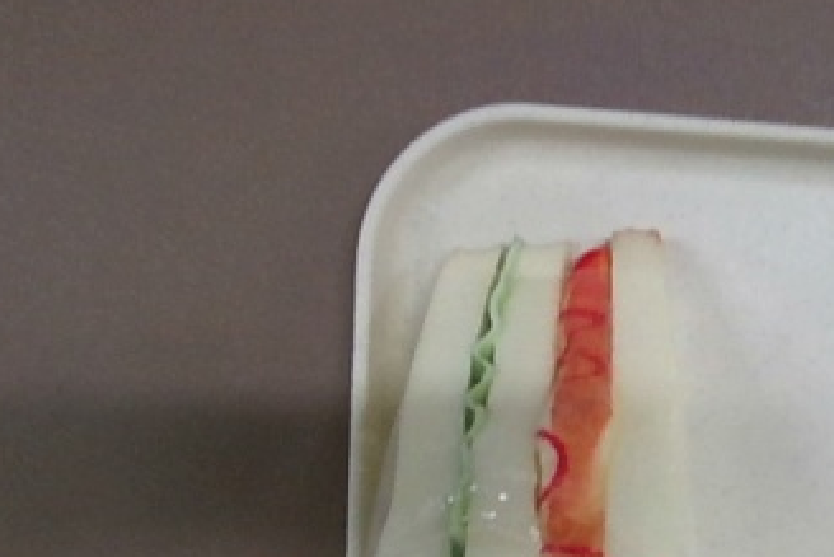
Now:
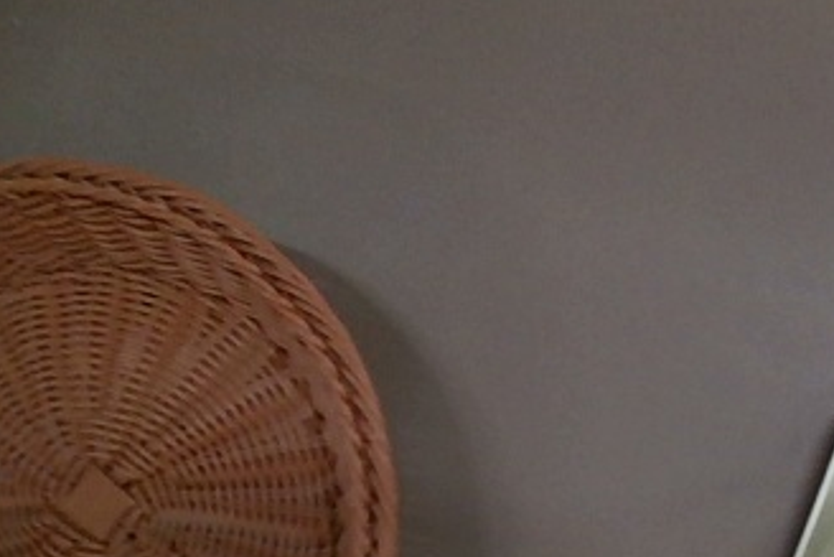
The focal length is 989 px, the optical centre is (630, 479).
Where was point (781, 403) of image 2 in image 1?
[245, 213]
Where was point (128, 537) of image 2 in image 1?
out of view
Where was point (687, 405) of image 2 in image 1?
[64, 274]
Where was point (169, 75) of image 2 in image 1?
out of view
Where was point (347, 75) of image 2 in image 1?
out of view
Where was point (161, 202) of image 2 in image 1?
out of view
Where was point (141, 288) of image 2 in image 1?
out of view
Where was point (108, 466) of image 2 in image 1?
out of view
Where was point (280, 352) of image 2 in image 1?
out of view
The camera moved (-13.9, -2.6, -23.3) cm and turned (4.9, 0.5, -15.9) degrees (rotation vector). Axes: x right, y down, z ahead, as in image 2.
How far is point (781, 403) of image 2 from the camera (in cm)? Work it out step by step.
Same point in image 1: (245, 213)
Lens distortion: small
Without the rotation = (245, 213) rotated by (-4.9, -0.5, 15.9) degrees = (319, 206)
Parallax in x = 319 - 781 = -462 px
Pixels from centre = 319 - 630 = -311 px
Depth = (focal length · move right - pixels from centre · move ahead) / parallax = (989 · (-13.9) - (-311) · (-23.3)) / (-462) = (-13747.1 - 7246.3) / (-462) = -20993.4 / (-462) = 45.4 cm
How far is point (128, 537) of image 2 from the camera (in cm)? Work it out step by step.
Same point in image 1: out of view, so can't triangulate
Depth ≈ 45.1 cm
